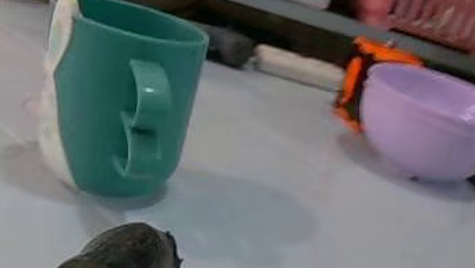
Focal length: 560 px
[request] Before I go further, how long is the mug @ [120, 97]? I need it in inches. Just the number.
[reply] 4.3
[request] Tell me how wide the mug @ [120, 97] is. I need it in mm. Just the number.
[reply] 74
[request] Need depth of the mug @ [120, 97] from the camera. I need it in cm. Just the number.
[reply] 27.7
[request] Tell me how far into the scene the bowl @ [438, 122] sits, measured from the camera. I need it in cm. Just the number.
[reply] 46.2
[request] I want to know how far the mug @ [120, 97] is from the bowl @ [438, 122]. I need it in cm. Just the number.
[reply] 27.7
